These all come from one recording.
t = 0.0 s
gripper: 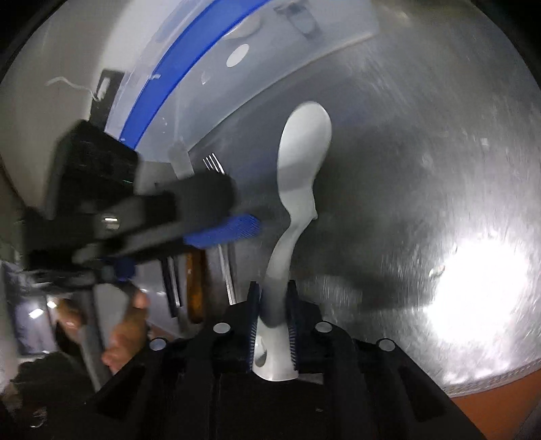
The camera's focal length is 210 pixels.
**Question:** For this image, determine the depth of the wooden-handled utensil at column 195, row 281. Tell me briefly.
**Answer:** 272 mm or so.

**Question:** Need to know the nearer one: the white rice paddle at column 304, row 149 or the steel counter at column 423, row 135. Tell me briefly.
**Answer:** Should be the steel counter.

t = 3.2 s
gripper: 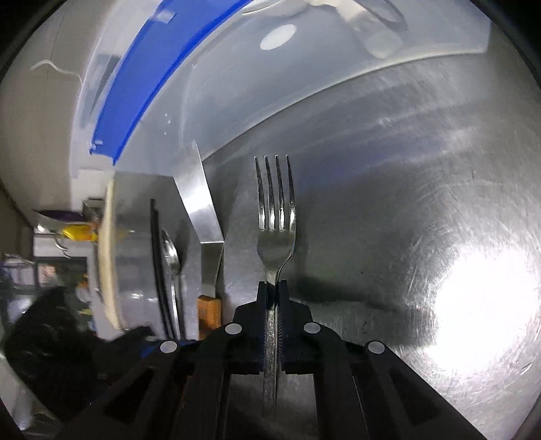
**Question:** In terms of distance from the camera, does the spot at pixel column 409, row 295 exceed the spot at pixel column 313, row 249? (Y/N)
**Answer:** N

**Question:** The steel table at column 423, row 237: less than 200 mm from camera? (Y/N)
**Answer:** Y

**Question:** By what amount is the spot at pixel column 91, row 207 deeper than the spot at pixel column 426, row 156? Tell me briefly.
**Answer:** Around 624 mm deeper.

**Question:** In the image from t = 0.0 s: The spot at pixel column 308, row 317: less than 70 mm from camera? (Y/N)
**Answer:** N

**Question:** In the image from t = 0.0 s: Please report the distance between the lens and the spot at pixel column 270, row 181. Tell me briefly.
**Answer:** Close to 195 mm.

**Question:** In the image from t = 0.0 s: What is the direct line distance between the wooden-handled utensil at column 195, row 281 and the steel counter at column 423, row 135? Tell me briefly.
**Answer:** Approximately 303 mm.

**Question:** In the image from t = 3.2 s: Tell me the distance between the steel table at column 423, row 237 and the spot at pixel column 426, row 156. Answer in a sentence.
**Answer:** That's roughly 58 mm.

